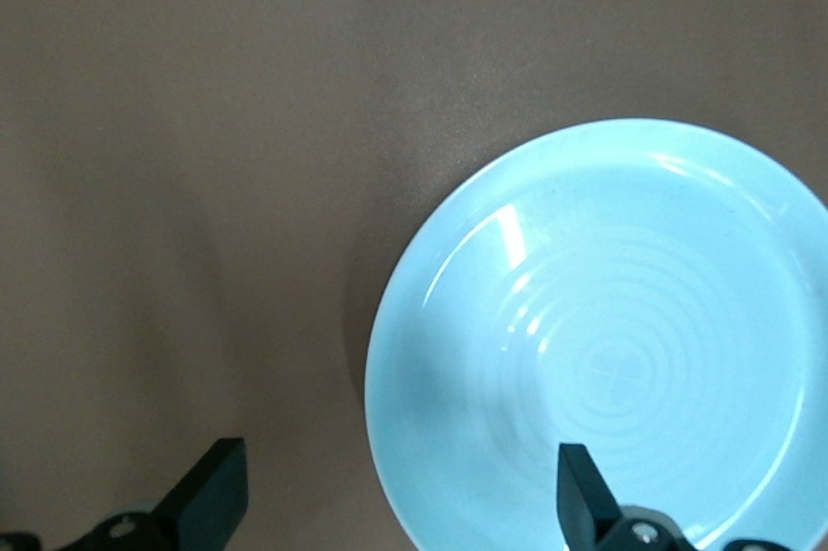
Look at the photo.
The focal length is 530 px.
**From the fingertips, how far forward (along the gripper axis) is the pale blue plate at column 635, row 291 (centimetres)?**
3.9 cm

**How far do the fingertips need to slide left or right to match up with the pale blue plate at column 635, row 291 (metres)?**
Right 0.083 m

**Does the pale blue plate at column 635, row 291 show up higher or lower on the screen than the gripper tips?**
Higher

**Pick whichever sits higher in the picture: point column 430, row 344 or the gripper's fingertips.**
Point column 430, row 344

